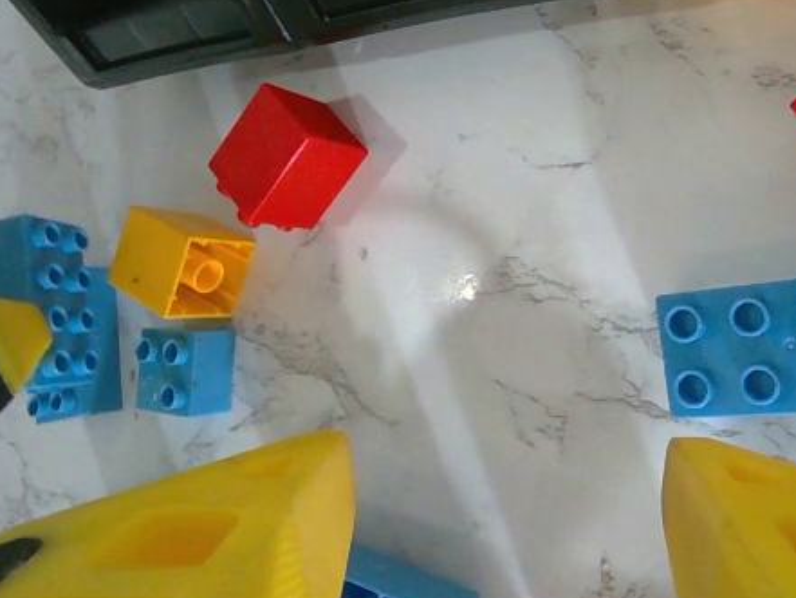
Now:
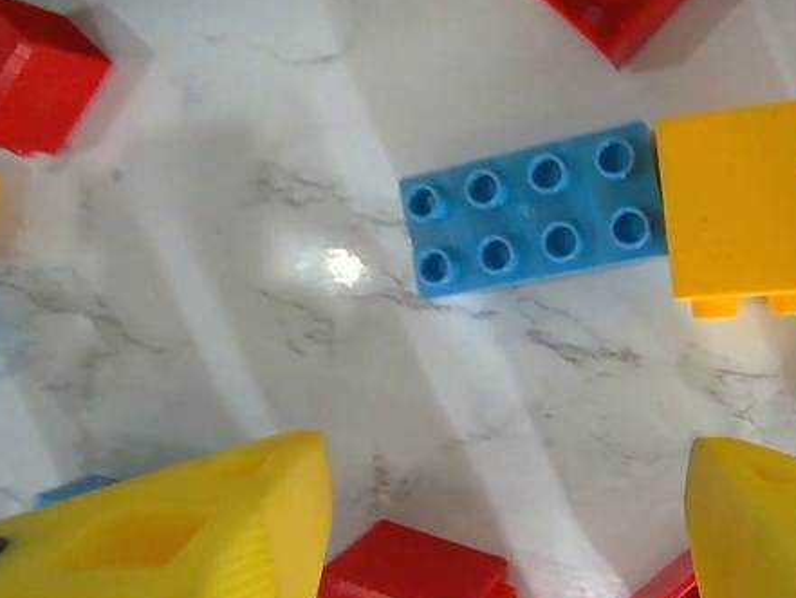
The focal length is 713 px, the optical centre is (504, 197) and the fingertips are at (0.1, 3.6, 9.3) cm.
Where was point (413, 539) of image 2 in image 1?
out of view
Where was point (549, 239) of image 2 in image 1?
out of view
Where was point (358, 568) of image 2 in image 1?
out of view
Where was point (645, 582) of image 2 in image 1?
out of view
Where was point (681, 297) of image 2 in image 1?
out of view
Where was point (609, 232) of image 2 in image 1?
out of view
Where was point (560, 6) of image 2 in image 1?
out of view
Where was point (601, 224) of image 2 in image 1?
out of view
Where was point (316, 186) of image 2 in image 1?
[557, 286]
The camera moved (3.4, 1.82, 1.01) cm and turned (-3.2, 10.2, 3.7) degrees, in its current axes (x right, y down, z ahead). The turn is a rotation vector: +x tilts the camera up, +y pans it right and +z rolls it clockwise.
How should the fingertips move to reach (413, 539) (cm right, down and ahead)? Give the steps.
Match in image 1: out of view, so can't triangulate
Estimated depth: about 19.0 cm
Right of the camera = (x - centre x) * depth / focal length = (413 - 504) * 19.0 / 713 = -2.4 cm
Down from the camera = (y - centre y) * depth / focal length = (539 - 197) * 19.0 / 713 = 9.1 cm
Offset = (right, down, depth) - fingertips = (-2.4, 9.1, 19.0) - (0.1, 3.6, 9.3) = (-2.5, 5.5, 9.7) cm
Would the fingertips close on that exact spot? no
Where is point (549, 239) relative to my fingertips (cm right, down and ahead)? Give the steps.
Match in image 1: out of view, so can't triangulate
Estimated depth: about 16.6 cm
Right of the camera = (x - centre x) * depth / focal length = (549 - 504) * 16.6 / 713 = 1.0 cm
Down from the camera = (y - centre y) * depth / focal length = (239 - 197) * 16.6 / 713 = 1.0 cm
Offset = (right, down, depth) - fingertips = (1.0, 1.0, 16.6) - (0.1, 3.6, 9.3) = (0.9, -2.6, 7.3) cm
Would the fingertips close on that exact spot? no
